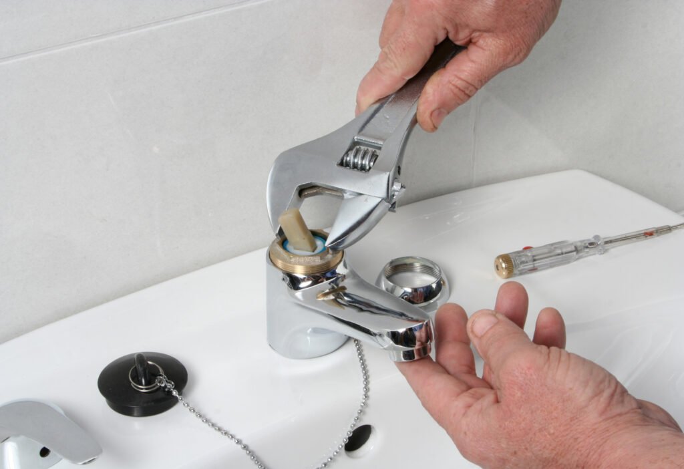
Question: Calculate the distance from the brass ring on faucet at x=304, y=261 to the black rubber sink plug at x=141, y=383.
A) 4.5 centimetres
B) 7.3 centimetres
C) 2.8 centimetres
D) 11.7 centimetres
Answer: D) 11.7 centimetres

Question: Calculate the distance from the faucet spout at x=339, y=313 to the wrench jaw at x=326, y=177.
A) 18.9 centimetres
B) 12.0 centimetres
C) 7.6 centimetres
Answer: C) 7.6 centimetres

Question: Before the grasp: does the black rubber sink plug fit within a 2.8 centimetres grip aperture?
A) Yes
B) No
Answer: B) No

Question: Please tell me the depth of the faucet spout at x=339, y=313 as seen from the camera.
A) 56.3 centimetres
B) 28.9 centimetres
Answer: A) 56.3 centimetres

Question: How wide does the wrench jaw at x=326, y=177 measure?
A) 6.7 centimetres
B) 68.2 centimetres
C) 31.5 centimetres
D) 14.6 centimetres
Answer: A) 6.7 centimetres

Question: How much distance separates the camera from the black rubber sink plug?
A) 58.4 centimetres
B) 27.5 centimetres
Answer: A) 58.4 centimetres

